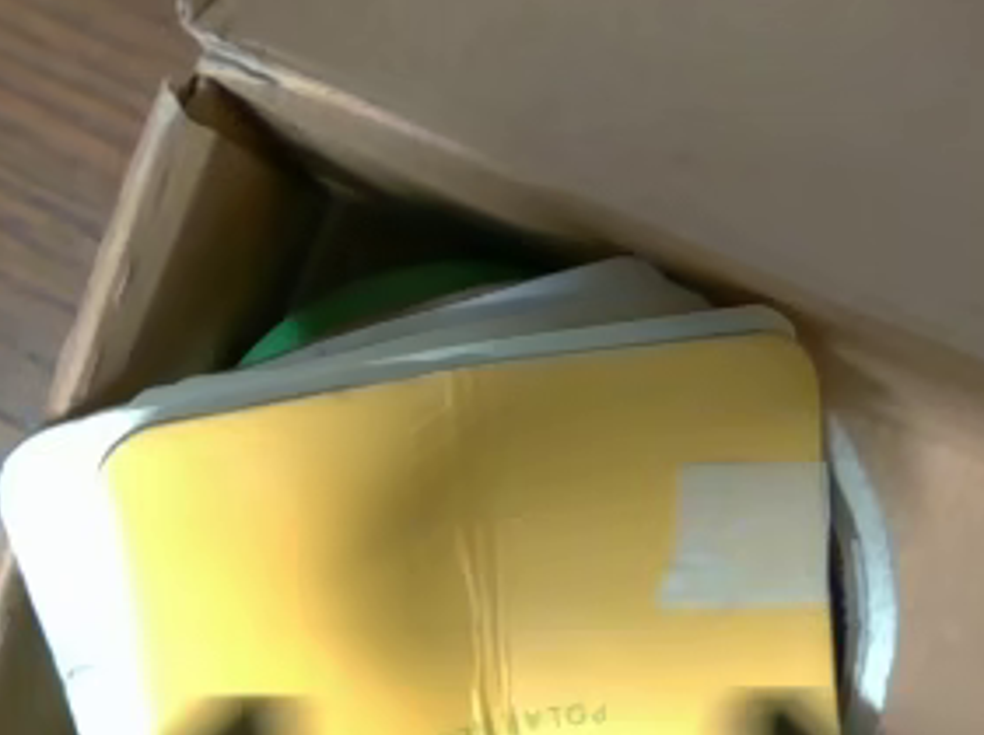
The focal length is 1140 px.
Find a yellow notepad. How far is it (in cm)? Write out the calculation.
Location: (488, 554)
Opposite edges: (155, 726), (832, 641)
Apparent size = √((832 − 155)² + (726 − 641)²) = 682 px
Real size ≈ 7.1 cm
Depth = focal length × real size / apparent size = 1140 × 7.1 / 682 = 11.9 cm
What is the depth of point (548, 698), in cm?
12.0
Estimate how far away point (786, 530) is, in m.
0.121
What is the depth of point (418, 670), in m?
0.117
